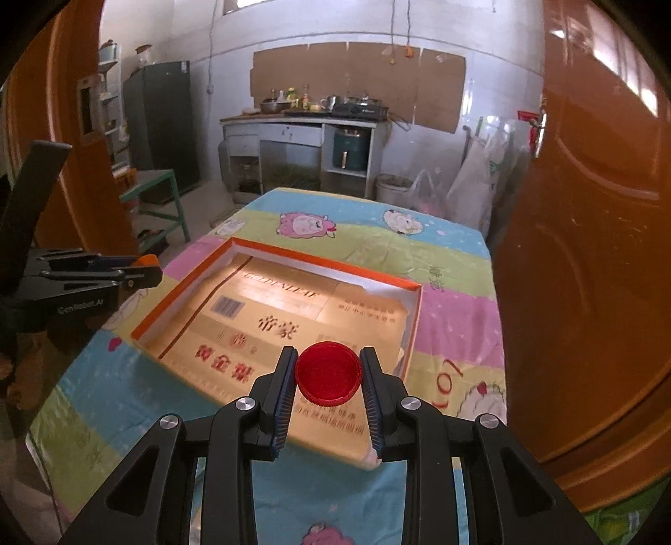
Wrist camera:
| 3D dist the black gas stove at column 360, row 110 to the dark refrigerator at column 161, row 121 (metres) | 1.93 |
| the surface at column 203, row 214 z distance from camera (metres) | 1.94 |
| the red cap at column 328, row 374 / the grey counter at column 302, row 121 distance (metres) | 1.72 |
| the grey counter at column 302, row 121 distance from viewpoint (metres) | 1.42 |
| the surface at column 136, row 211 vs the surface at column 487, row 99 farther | surface at column 136, row 211 |
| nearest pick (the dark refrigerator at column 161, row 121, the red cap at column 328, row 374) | red cap |
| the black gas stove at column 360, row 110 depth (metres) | 1.27 |
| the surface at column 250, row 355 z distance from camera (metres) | 0.27 |
